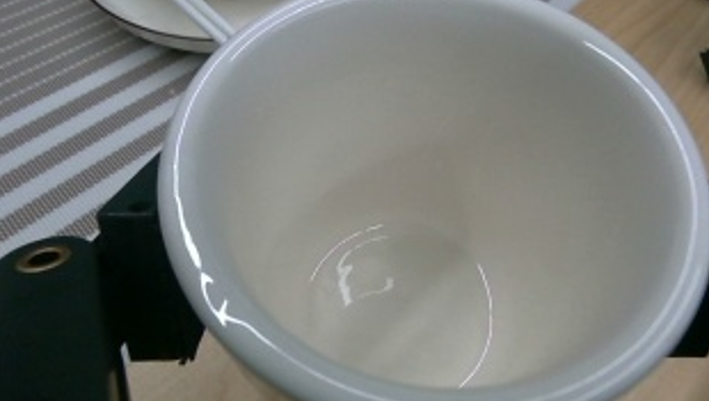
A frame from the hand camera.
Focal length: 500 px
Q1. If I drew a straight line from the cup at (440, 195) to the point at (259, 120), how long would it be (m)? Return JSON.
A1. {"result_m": 0.05}

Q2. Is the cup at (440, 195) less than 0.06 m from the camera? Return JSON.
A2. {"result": false}

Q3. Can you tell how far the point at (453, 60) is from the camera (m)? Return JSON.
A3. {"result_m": 0.10}

